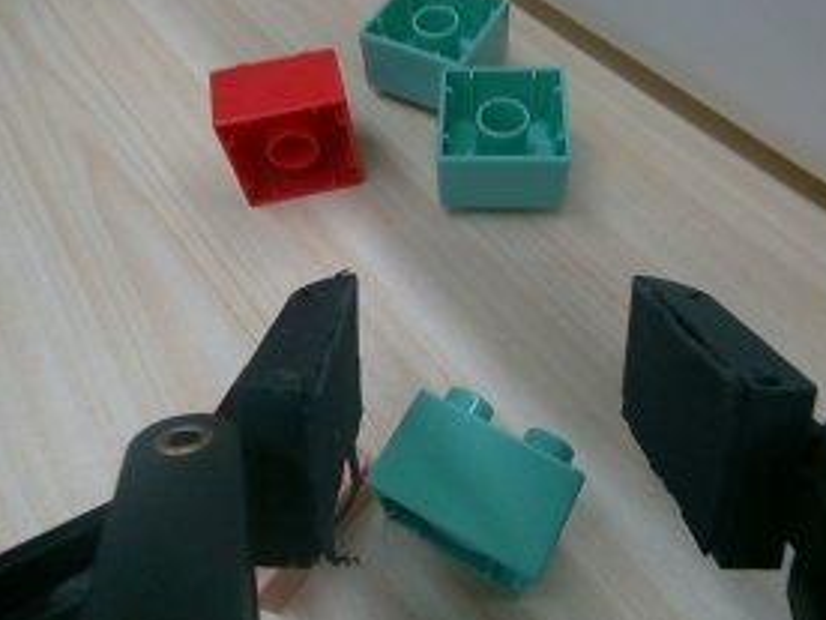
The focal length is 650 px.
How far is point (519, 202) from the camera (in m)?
0.165
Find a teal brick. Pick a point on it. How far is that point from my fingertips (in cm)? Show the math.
Where the fingertips would meet: pixel (490, 318), depth ≈ 11.2 cm
Teal brick: pixel (438, 28), depth ≈ 18.7 cm
Forward = object depth - fingertip depth = 18.7 - 11.2 = 7.5 cm
Right of the fingertips ≈ -0.9 cm
Down from the fingertips ≈ -7.9 cm
Straight-line distance = sqrt(forward^2 + right^2 + down^2) = sqrt(7.5^2 + (-0.9)^2 + (-7.9)^2) = 10.9 cm
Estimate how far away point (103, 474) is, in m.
0.141
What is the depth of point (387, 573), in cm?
12.8
